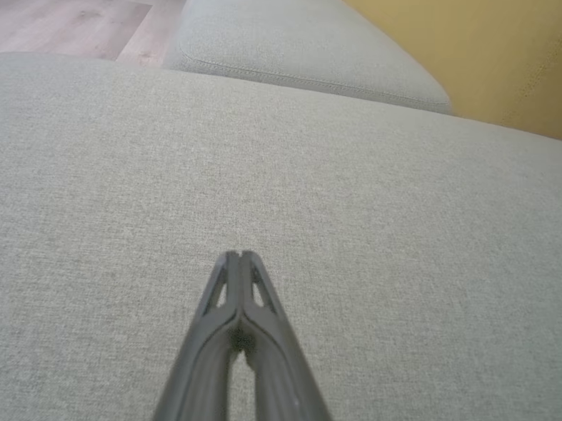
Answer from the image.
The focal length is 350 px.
<question>How far off is the point at (498,409) from whoever took this picture?</question>
<answer>7.4 inches</answer>
<question>Straight-line distance, the point at (279,48) to the point at (261,61)?</question>
<answer>2.3 inches</answer>
<question>Depth check: which is nearer the camera, the point at (290,115) or the point at (261,61)?</question>
<answer>the point at (290,115)</answer>
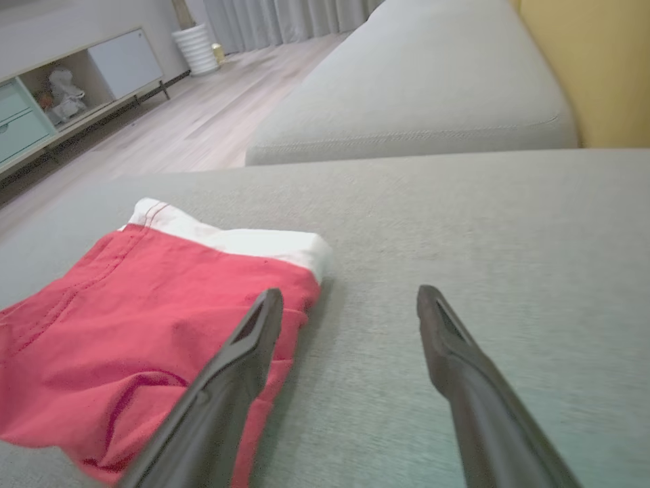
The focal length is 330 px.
<question>How far off is the point at (191,64) from whoever took this picture?</question>
<answer>129.6 inches</answer>
<question>Straight-line distance, the point at (88,387) to the point at (321,200)?</question>
<answer>9.1 inches</answer>
<question>Depth check: which is nearer the camera, the point at (64,156) or the point at (88,387)?</question>
<answer>the point at (88,387)</answer>
